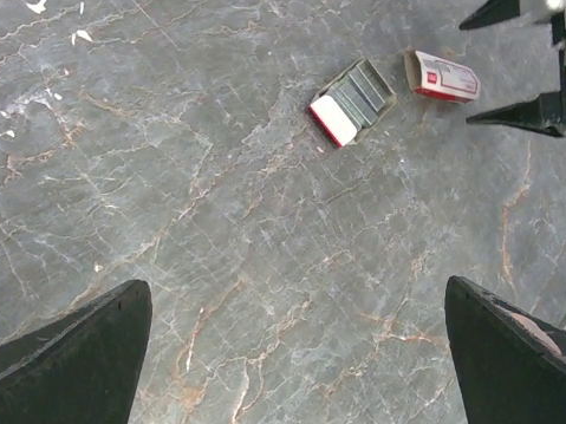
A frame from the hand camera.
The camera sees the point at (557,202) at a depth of 51 centimeters.
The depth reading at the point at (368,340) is 32 centimeters.
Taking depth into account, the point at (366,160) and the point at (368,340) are 13 centimeters apart.
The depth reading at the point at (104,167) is 26 centimeters.
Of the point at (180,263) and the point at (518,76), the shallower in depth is the point at (180,263).
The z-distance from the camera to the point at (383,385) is 31 centimeters.
